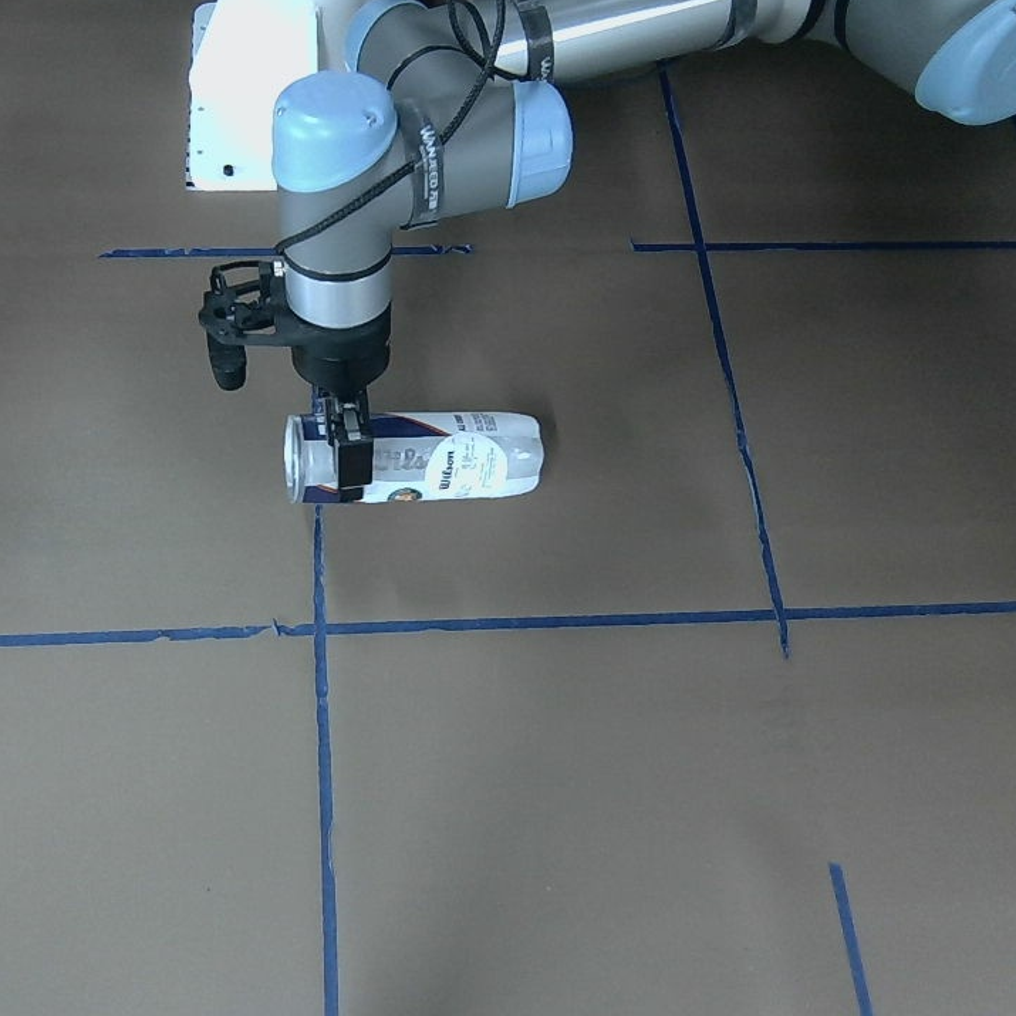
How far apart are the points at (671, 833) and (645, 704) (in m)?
0.103
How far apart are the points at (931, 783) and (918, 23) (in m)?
0.584
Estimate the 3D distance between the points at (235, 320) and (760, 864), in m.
0.577
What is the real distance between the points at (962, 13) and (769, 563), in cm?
44.3
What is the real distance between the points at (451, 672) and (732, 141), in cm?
68.4
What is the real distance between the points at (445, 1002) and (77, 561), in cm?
46.2
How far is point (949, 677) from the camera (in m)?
0.842
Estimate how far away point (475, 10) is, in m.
0.708
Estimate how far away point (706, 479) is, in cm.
91.1
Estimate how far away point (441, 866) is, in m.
0.759
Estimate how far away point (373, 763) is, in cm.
78.8
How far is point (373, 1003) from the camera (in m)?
0.722
